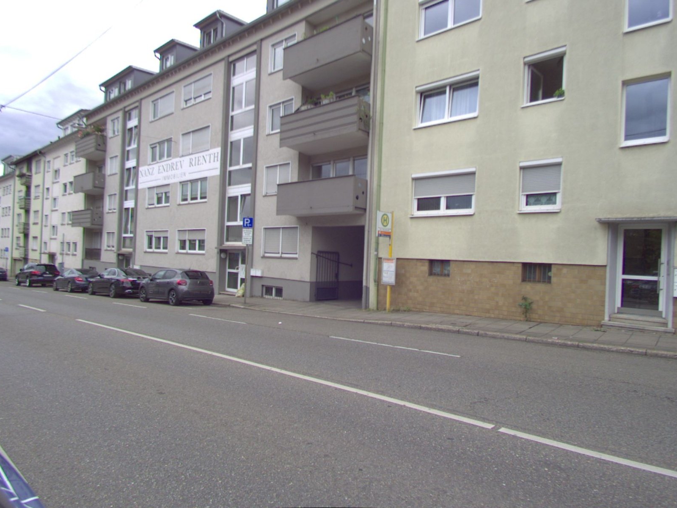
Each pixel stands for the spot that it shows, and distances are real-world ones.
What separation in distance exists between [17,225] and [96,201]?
911 inches

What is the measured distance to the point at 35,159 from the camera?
148 feet

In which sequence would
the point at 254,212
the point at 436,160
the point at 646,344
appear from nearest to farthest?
the point at 646,344
the point at 436,160
the point at 254,212

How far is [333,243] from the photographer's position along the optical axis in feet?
60.0

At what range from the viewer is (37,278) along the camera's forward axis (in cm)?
2947

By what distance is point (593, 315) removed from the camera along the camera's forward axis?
1068 centimetres

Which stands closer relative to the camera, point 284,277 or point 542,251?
point 542,251

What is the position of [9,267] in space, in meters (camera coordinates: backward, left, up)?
(-50.95, 40.37, -1.66)

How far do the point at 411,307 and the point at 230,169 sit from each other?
12.2 metres

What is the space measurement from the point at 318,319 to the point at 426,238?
433 cm

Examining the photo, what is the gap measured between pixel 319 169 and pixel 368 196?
4.42m

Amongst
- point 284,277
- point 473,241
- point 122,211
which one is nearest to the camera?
point 473,241

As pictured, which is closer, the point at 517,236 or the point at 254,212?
the point at 517,236

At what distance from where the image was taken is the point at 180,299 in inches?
634

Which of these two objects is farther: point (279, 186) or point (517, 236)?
point (279, 186)

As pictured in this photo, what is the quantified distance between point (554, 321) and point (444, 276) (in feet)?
11.1

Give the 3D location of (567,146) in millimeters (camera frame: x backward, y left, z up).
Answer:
(-11121, -5976, 2714)

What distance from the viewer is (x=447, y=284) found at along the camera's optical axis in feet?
43.6

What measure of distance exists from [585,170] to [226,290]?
1662cm

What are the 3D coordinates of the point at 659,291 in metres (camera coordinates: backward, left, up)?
(-11.48, -8.59, -0.98)

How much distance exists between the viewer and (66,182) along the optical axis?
37.8 m

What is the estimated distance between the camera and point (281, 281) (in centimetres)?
1838

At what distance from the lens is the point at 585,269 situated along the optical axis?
10.8 meters
